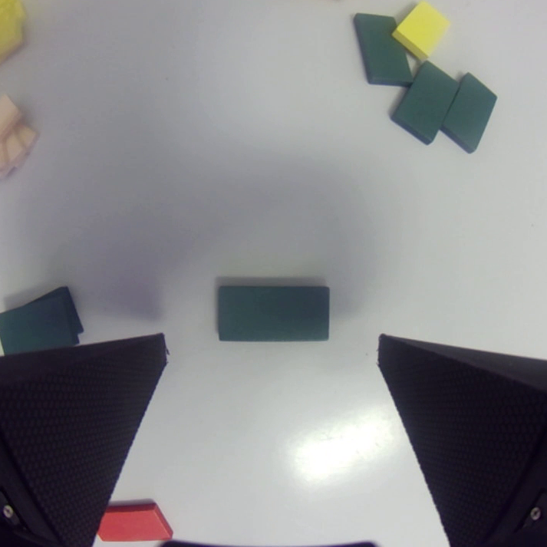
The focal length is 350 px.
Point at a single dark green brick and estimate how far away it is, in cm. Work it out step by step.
Position in the image: (273, 312)
Endpoints: (218, 313), (328, 313)
Size in the image = 328 - 218 = 110 px
Actual size ≈ 4.2 cm
Distance = focal length × actual size / size in the image = 350 × 4.2 / 110 = 13.4 cm
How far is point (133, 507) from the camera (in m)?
0.125
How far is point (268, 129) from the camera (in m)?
0.141
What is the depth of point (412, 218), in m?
0.143
